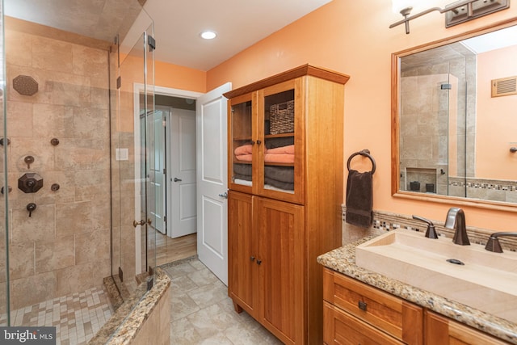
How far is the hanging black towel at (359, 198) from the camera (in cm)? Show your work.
Edge pixels: (359, 171), (359, 226)
Actual size ≈ 32.2 cm
Apparent size = 226 − 171 = 55 px
Focal length ≈ 250 px
Distance = focal length × actual size / apparent size = 250 × 32.2 / 55 = 146.4 cm
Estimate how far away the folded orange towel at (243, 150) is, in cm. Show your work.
Edge pixels: (234, 150), (252, 149)
Actual size ≈ 14.3 cm
Apparent size = √((252 − 234)² + (150 − 149)²) = 18 px
Distance = focal length × actual size / apparent size = 250 × 14.3 / 18 = 198.6 cm
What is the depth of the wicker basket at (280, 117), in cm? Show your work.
Edge pixels: (281, 102), (281, 133)
Actual size ≈ 20.6 cm
Apparent size = 133 − 102 = 31 px
Distance = focal length × actual size / apparent size = 250 × 20.6 / 31 = 166.1 cm
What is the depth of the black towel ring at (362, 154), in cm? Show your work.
Edge pixels: (346, 163), (375, 163)
Actual size ≈ 18.0 cm
Apparent size = 375 − 346 = 29 px
Distance = focal length × actual size / apparent size = 250 × 18.0 / 29 = 155.2 cm
